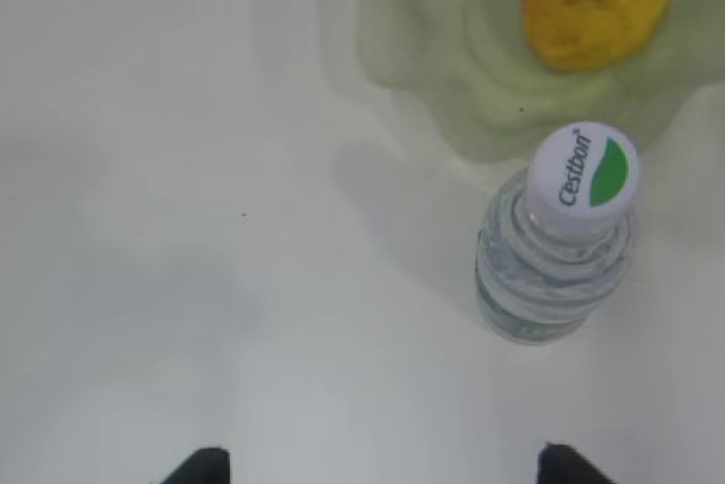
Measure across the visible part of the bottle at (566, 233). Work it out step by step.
True size ≈ 5.3 cm
Edge pixels: (484, 220), (630, 244)
Size in the image = sqrt((630 - 484)^2 + (244 - 220)^2) = 148 px
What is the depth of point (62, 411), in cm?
40.6
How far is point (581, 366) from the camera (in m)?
0.37
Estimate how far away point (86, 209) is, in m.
0.43
